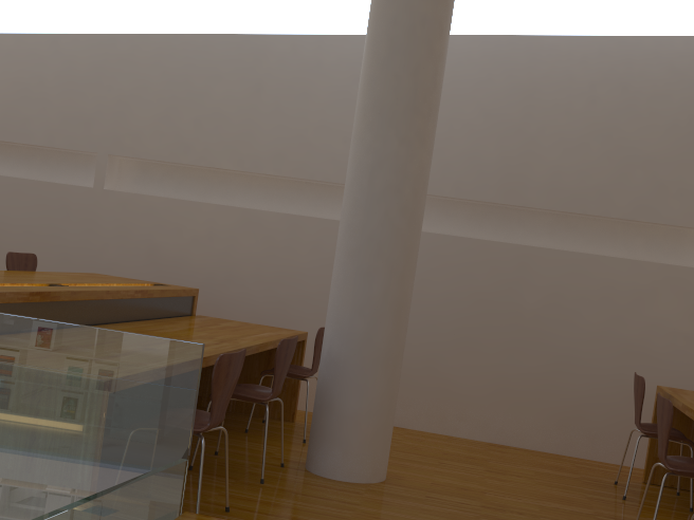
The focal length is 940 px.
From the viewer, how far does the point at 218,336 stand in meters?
5.04

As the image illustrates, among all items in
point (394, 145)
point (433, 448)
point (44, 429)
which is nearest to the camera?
point (44, 429)

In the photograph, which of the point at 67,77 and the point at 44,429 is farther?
the point at 67,77

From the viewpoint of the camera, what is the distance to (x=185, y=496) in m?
4.00

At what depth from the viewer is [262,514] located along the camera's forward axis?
12.8ft

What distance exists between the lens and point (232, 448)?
508 cm

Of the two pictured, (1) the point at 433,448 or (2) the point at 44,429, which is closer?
(2) the point at 44,429

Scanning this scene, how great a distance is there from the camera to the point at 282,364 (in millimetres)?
4535

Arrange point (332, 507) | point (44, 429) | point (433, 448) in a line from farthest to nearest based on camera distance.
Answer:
1. point (433, 448)
2. point (332, 507)
3. point (44, 429)

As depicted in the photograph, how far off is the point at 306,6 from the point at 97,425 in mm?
4547

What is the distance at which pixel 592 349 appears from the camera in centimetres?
634

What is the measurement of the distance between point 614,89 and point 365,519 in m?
3.67

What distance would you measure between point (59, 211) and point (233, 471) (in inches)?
128

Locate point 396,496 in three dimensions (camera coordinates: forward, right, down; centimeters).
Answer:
(454, 24, 115)

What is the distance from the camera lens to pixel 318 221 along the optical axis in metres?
6.69

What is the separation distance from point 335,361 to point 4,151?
3942 millimetres

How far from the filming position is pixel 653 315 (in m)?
6.29

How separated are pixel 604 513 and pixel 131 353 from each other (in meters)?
2.89

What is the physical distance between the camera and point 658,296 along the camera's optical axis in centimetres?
629

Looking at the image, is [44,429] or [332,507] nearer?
[44,429]

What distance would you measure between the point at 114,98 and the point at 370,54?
9.37ft

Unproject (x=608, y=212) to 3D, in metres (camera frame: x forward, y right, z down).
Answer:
(6.36, 1.76, -0.31)

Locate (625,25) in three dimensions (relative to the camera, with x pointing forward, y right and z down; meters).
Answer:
(6.48, 1.90, -1.59)
